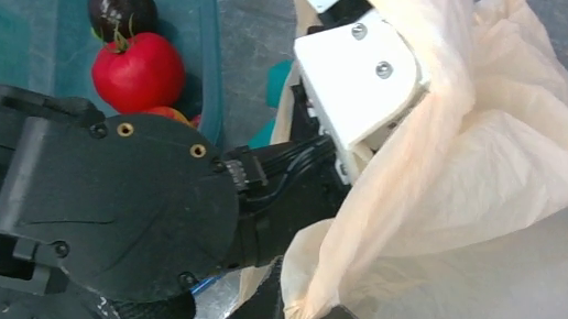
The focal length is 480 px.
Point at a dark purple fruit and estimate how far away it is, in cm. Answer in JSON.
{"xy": [120, 2], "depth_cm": 44.5}
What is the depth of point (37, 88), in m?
0.506
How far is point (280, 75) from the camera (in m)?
0.436
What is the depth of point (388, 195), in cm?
12.0
